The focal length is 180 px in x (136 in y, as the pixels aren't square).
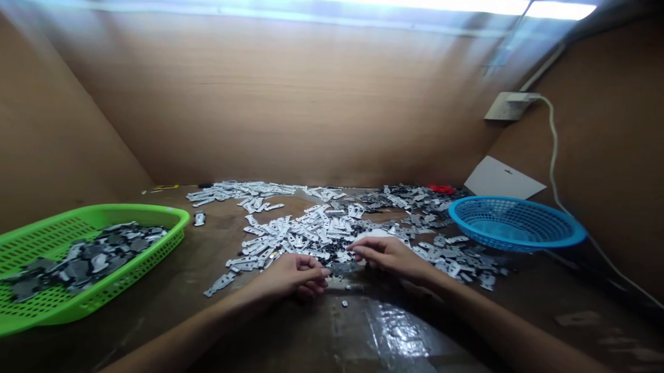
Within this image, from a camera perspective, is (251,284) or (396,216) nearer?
(251,284)

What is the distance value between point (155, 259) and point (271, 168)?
1.400 feet

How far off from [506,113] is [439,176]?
301 mm

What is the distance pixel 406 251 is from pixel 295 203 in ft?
1.259

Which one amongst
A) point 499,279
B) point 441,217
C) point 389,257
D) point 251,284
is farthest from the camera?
point 441,217

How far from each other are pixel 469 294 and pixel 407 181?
1.733 ft

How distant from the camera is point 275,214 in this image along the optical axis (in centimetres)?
51.9

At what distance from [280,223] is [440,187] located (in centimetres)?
59.5

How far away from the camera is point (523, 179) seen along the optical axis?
0.528m

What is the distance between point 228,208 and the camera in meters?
0.530

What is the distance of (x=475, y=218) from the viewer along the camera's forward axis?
1.752 ft

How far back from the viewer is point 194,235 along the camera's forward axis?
423 millimetres

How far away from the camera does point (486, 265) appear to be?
0.365 m

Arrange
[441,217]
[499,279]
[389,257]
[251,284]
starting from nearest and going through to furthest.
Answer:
[251,284] < [389,257] < [499,279] < [441,217]

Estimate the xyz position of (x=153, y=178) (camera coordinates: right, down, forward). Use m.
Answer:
(-0.635, -0.040, 0.616)

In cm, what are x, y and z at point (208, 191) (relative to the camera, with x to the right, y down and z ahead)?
(-43.2, 2.1, 60.9)

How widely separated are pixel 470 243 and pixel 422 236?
118 millimetres

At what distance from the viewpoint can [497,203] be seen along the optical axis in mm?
523

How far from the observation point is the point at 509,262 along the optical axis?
15.46 inches

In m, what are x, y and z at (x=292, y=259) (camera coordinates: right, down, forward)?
(-0.066, 0.162, 0.291)

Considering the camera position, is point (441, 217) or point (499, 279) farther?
point (441, 217)

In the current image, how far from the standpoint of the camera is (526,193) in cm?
52.1
